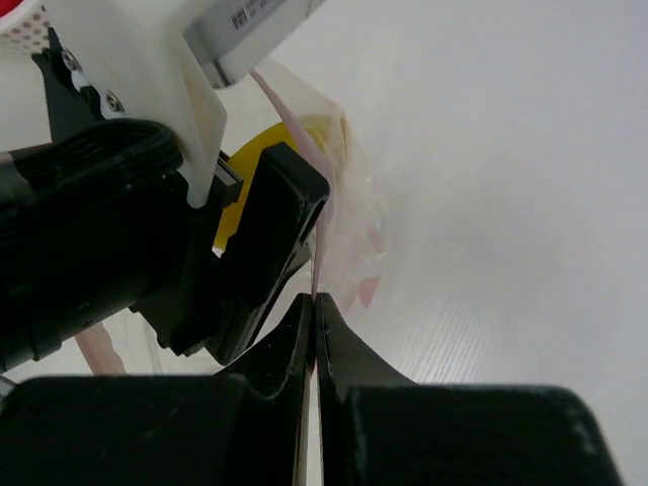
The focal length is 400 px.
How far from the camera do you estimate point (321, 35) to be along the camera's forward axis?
0.41 meters

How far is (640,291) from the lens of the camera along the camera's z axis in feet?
1.18

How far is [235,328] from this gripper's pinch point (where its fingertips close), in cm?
3.2

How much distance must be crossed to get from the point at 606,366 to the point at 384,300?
20.8 centimetres

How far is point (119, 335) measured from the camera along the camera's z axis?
39.1 centimetres

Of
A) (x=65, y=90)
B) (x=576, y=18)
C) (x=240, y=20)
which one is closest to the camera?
(x=240, y=20)

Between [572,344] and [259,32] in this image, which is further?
[572,344]

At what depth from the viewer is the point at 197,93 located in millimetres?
80

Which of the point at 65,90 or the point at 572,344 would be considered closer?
the point at 65,90

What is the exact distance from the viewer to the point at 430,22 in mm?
408

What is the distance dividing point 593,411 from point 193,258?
15.45 inches

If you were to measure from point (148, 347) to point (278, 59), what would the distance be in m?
0.32

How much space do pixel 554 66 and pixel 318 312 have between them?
1.342ft

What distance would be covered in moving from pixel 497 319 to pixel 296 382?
34.2cm

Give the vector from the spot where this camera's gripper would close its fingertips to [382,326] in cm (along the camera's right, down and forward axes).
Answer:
(5.9, 5.5, 22.6)

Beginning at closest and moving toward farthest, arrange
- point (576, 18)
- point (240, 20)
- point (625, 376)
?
point (240, 20), point (625, 376), point (576, 18)

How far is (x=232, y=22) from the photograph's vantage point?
0.07 metres

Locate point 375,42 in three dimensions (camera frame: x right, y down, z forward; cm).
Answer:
(5.3, -21.2, 40.9)

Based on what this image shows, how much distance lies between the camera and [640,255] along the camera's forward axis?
364 millimetres

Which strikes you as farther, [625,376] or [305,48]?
[305,48]

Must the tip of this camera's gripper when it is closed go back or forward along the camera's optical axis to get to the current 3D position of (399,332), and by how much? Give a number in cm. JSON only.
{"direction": "forward", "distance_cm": 22.4}

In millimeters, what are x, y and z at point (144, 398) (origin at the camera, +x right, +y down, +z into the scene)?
(-15, 13, 33)

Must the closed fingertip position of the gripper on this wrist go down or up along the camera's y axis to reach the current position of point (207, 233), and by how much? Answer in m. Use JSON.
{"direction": "up", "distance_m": 0.024}

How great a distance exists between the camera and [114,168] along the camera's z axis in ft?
0.33

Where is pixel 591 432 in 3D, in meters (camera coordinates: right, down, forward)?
(0.022, 0.015, 0.032)

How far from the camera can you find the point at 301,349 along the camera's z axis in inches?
3.60

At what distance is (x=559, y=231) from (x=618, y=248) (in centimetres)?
5.5
